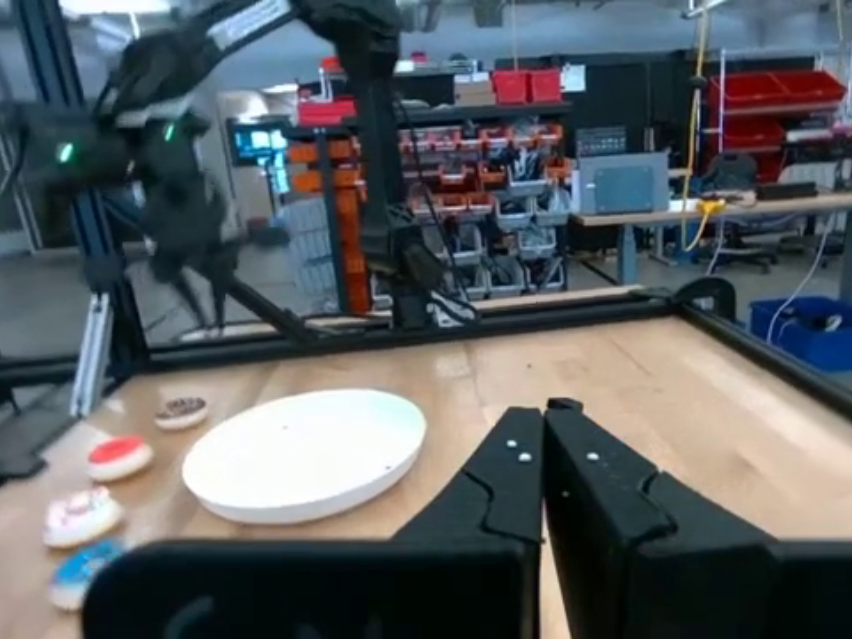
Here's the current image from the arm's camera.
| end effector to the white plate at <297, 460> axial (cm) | 31.1 |
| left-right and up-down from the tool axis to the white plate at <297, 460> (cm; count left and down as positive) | 16.6, 22.2 |
